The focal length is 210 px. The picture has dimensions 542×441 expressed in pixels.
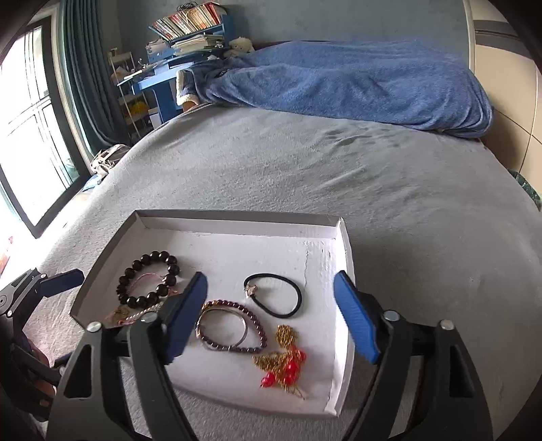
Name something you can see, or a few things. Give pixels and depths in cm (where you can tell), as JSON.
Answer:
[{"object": "grey bed", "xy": [373, 170], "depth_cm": 35.1}, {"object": "purple bead bracelet", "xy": [234, 327]}, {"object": "black hair tie", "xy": [275, 295]}, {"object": "white tray", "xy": [343, 237], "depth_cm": 19.7}]

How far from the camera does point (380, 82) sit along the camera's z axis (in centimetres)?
58.2

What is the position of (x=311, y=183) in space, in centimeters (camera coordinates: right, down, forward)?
(7.1, -6.4, 33.6)

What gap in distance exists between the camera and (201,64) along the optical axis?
0.775m

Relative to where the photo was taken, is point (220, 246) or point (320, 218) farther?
point (220, 246)

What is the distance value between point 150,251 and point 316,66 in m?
0.937

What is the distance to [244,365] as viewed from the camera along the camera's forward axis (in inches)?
5.81

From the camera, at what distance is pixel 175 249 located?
0.253 m

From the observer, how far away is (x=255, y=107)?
76.2cm

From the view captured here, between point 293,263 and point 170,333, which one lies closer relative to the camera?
point 170,333

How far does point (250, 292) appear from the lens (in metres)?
0.196

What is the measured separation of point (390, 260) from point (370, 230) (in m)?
0.052

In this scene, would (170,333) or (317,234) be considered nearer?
(170,333)

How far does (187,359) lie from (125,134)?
2140 mm

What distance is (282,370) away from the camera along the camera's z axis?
0.132 meters

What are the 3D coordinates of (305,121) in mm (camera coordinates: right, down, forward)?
(115, -317, 594)

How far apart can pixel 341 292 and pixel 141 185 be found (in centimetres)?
45.6

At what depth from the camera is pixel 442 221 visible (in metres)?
0.239
